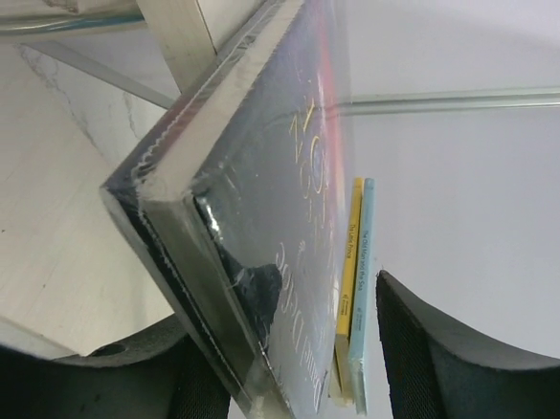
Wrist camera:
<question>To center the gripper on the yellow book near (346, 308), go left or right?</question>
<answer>right</answer>
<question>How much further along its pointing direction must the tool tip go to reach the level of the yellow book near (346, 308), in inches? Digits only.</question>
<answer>3.0</answer>
